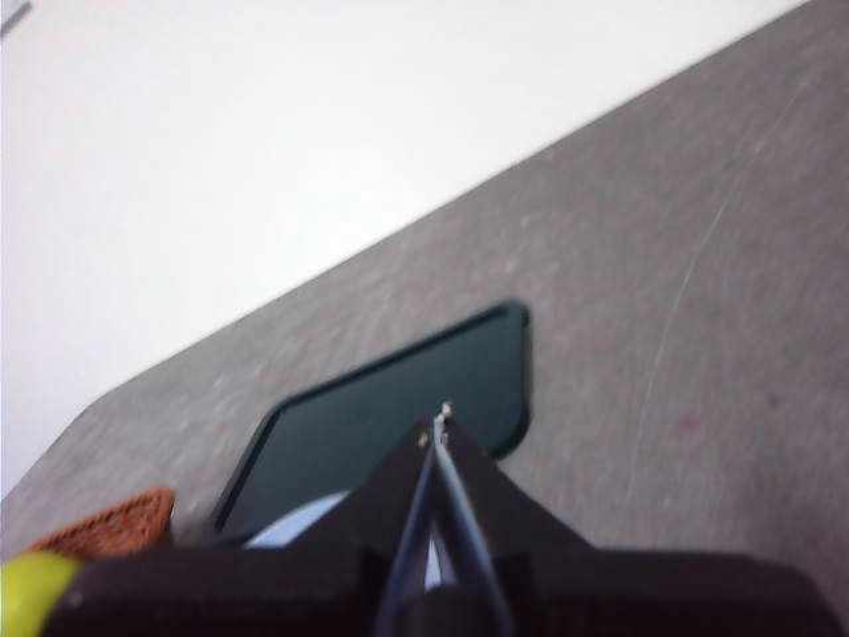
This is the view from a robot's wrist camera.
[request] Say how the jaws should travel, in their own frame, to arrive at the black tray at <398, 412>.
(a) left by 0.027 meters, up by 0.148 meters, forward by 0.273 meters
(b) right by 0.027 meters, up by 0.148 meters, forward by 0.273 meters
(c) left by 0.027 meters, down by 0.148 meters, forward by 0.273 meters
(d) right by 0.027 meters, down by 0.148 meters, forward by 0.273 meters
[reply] c
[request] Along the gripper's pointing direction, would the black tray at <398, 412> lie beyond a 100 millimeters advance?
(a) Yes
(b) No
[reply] a
